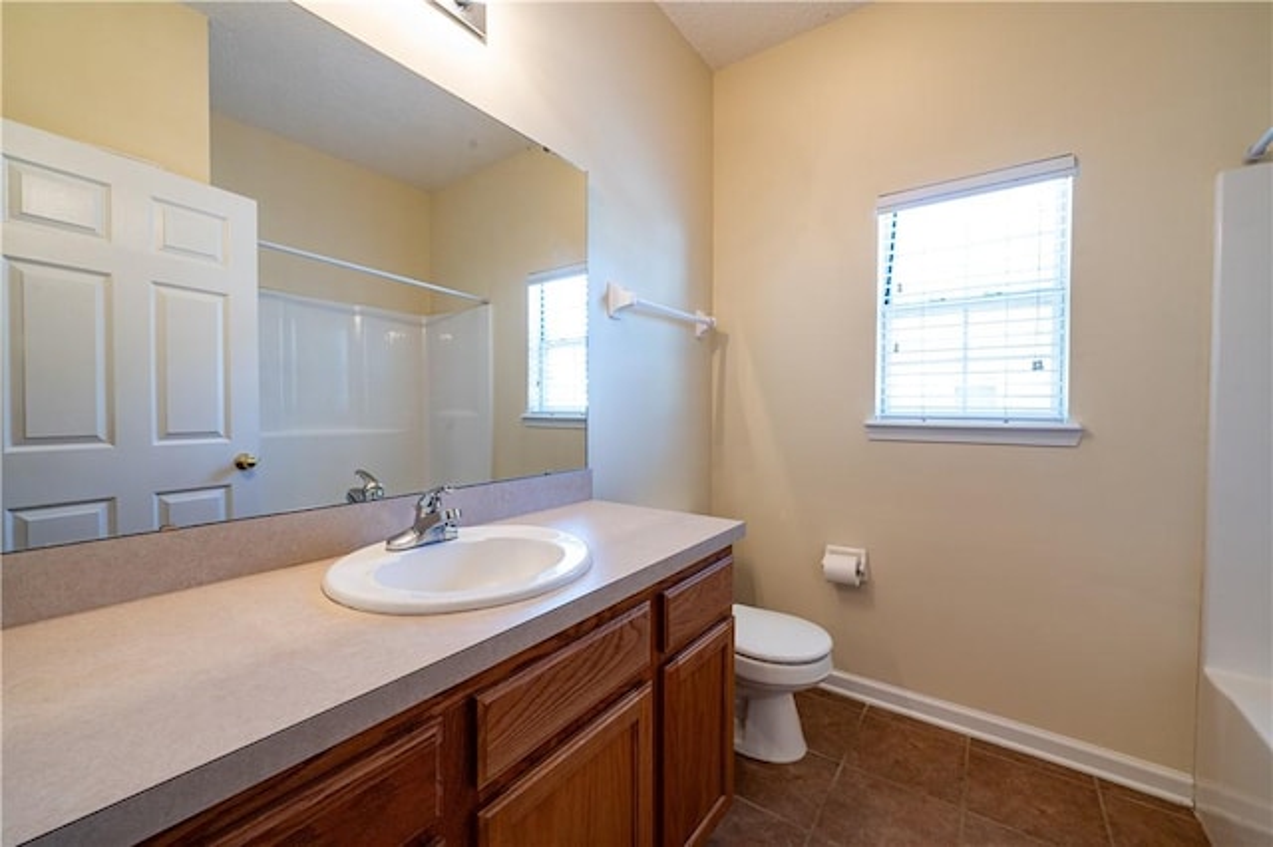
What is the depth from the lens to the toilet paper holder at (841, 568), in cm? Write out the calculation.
Edge pixels: (821, 566), (868, 566)
Actual size across the view ~ 18.4 cm
Size in the image = 868 - 821 = 47 px
Focal length ~ 500 px
Distance = focal length * actual size / size in the image = 500 * 18.4 / 47 = 195.7 cm
